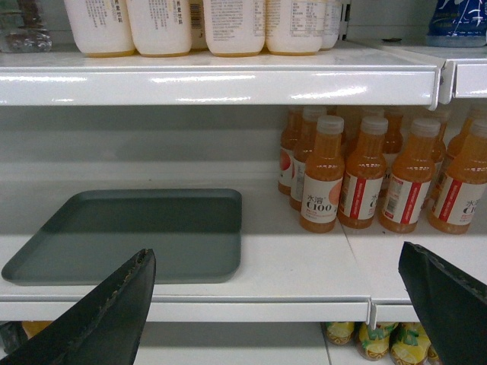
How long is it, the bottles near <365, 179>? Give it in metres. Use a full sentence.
At full length, the bottles near <365, 179> measures close to 0.197 m.
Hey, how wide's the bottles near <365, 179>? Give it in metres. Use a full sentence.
To fit around the bottles near <365, 179>, the fingers should spread 0.065 m.
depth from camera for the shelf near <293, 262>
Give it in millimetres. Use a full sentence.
Seen from the camera, the shelf near <293, 262> lies at a depth of 466 mm.
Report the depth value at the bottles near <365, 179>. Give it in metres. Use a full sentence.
Relative to the camera, the bottles near <365, 179> sits at a depth of 0.492 m.
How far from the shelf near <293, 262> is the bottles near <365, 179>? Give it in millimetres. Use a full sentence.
The actual distance between the bottles near <365, 179> and the shelf near <293, 262> is close to 179 mm.
